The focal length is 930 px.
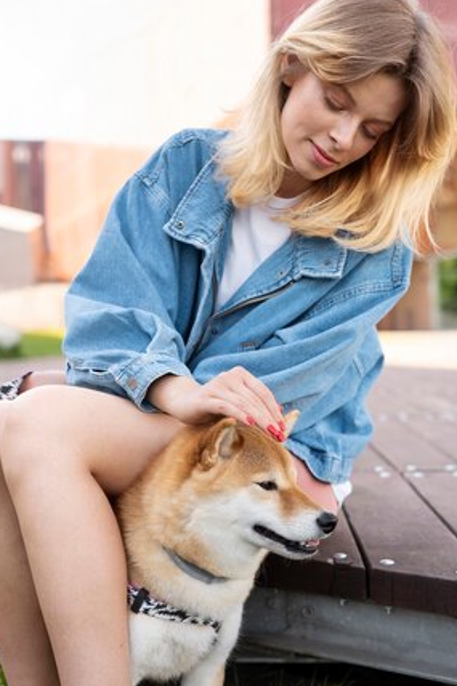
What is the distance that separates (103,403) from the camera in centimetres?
152

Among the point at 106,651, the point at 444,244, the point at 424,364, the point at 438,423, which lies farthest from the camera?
the point at 444,244

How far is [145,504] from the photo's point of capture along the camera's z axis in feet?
4.99

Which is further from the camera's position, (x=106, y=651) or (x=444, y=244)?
(x=444, y=244)

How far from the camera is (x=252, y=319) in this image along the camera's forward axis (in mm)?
1765

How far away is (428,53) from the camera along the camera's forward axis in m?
1.68

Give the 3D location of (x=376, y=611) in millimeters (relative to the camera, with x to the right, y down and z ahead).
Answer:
(268, 488, 1683)

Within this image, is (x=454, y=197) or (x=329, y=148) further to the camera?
(x=454, y=197)

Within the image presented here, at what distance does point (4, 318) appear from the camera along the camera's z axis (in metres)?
14.3

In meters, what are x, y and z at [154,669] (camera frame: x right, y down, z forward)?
(-0.12, 0.54, 1.53)

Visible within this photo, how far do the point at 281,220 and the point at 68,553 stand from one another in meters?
0.77

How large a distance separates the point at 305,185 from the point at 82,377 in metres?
0.60

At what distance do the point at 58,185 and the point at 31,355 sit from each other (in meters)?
6.98

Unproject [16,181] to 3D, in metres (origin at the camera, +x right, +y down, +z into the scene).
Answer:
(-3.69, -2.81, 16.34)

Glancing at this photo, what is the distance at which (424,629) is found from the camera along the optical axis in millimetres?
1641

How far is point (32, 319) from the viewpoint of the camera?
47.6 feet

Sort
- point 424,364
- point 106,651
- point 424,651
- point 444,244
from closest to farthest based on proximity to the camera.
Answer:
1. point 106,651
2. point 424,651
3. point 424,364
4. point 444,244

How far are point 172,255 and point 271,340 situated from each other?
0.81 feet

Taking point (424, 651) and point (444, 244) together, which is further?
point (444, 244)

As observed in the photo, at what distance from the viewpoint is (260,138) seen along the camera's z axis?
5.75 ft

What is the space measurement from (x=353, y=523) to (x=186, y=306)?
583 mm

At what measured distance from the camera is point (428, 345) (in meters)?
11.1

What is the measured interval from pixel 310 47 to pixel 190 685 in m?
1.14
